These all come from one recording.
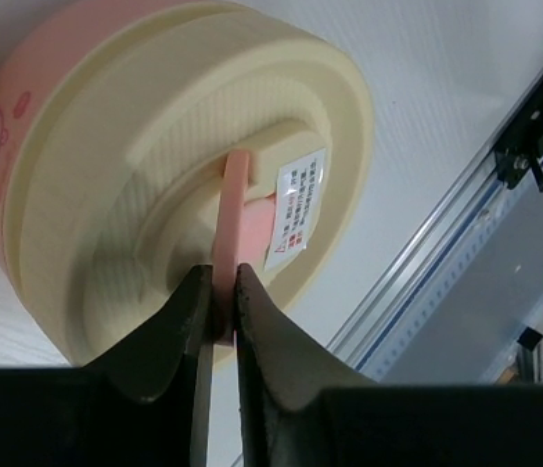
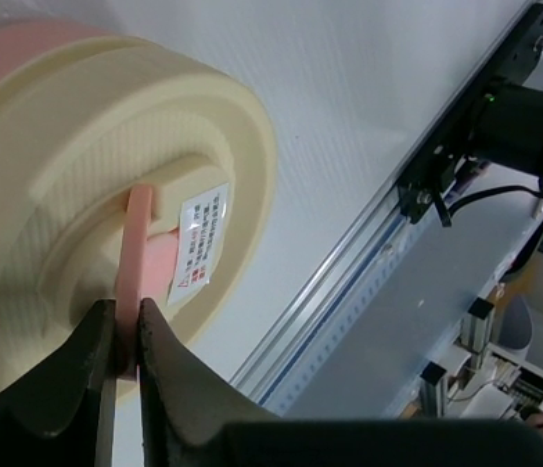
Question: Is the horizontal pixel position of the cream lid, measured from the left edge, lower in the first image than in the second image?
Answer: no

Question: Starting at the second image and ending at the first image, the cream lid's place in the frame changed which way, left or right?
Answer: right

